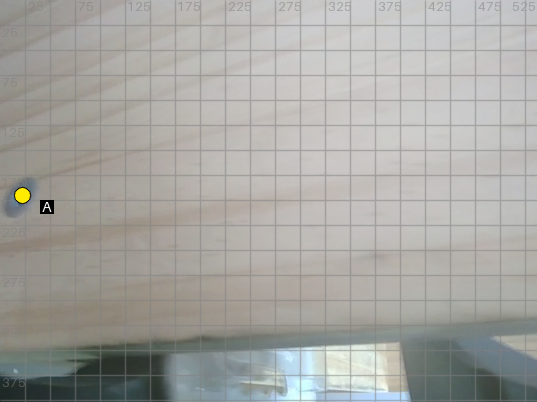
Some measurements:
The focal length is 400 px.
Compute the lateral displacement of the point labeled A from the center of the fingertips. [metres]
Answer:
left by 0.067
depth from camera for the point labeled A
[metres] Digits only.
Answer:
0.088
